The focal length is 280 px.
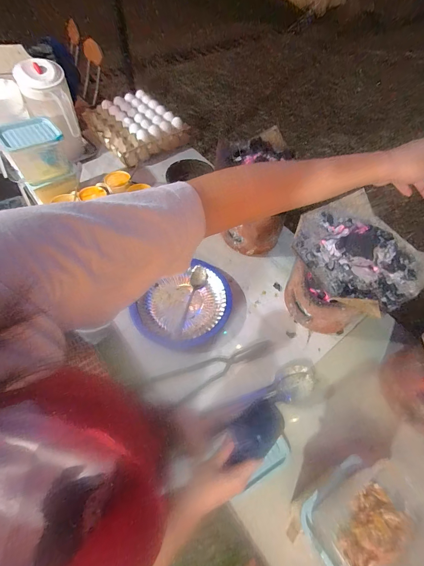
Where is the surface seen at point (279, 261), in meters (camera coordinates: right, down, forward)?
(0.199, -0.064, 0.816)

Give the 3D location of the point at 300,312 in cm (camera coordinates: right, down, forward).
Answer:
(22.9, 7.5, 71.4)

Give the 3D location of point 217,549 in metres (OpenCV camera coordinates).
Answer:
(0.023, 1.031, 1.070)

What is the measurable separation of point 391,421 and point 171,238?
623 mm

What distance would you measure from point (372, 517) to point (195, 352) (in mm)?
420

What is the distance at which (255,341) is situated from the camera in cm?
69.0

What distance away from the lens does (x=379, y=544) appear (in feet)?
1.259

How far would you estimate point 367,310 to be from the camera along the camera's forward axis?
1.608ft

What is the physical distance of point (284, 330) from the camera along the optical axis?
0.707 meters

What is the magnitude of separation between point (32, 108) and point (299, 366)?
1072 mm

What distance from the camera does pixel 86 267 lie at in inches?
9.27

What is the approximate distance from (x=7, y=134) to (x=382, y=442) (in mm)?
1156

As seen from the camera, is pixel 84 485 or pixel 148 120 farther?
pixel 148 120

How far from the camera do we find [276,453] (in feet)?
1.853

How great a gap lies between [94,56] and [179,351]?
2.050 meters

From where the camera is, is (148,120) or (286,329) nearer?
(286,329)

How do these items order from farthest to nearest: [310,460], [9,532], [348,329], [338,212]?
[348,329]
[338,212]
[310,460]
[9,532]

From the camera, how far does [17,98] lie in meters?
0.829

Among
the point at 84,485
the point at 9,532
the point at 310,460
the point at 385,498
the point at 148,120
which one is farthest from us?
the point at 148,120

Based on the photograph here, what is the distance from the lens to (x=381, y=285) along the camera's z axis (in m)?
0.522

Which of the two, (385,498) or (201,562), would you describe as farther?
(201,562)

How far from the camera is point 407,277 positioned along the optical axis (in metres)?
0.545

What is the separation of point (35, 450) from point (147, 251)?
180 mm
